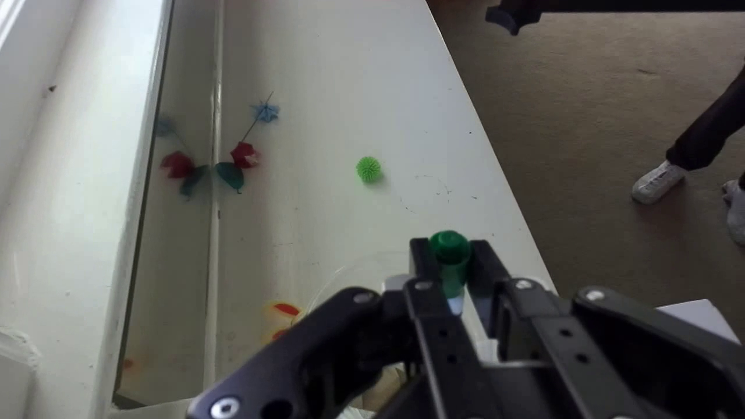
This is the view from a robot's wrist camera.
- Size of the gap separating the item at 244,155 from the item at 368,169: 6 inches
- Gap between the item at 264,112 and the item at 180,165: 5 inches
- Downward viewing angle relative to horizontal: 56 degrees
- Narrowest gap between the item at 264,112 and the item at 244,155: 3 inches
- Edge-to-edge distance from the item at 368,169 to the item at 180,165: 10 inches
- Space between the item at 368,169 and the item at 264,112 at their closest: 8 inches
